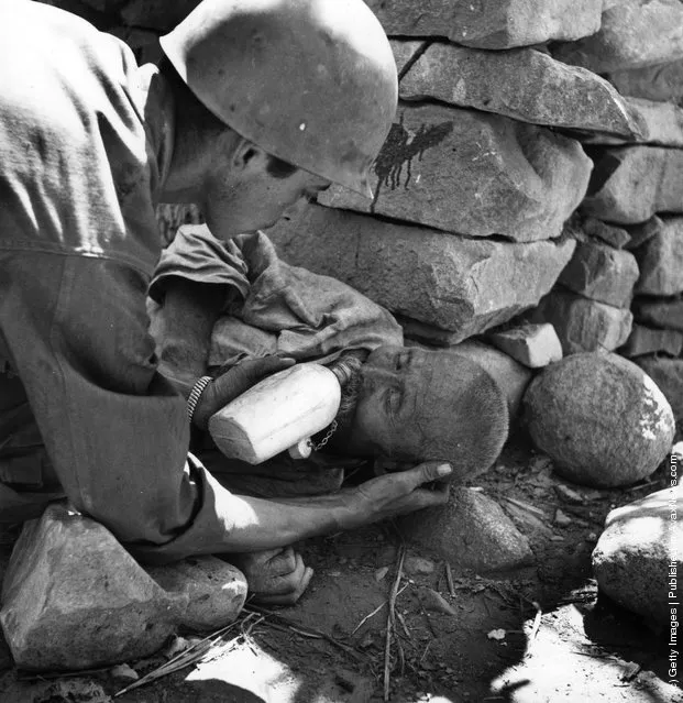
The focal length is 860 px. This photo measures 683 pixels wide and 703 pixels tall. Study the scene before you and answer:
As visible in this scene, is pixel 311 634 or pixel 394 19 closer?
pixel 311 634

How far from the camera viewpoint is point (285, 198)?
7.62ft

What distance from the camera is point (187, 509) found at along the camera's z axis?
2350mm

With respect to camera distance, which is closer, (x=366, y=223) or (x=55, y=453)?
(x=55, y=453)

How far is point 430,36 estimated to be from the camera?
3.62m

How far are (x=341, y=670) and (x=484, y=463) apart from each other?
107 centimetres

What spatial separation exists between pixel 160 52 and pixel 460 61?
1629 millimetres

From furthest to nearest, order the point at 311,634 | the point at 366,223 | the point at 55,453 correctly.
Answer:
the point at 366,223, the point at 311,634, the point at 55,453

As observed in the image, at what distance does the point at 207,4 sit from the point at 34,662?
1.74m

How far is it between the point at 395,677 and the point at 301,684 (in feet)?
0.94

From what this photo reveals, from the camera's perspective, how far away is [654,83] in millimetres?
4418

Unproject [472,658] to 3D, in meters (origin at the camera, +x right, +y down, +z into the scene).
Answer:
(0.41, 0.96, 2.68)

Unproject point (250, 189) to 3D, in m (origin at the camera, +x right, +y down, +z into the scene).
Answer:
(-0.24, -0.43, 2.25)

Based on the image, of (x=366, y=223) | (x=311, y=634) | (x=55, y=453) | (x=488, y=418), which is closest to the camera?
(x=55, y=453)

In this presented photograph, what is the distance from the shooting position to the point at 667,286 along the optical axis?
15.1 ft

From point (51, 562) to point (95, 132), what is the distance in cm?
110

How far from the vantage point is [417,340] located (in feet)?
12.4

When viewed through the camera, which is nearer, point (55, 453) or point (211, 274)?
point (55, 453)

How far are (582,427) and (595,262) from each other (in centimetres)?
97

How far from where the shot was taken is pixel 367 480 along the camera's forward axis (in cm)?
334

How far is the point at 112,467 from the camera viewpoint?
6.72 feet

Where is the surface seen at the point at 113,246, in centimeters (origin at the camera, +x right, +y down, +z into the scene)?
(-49, -22, 183)

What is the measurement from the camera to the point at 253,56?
2.11 m
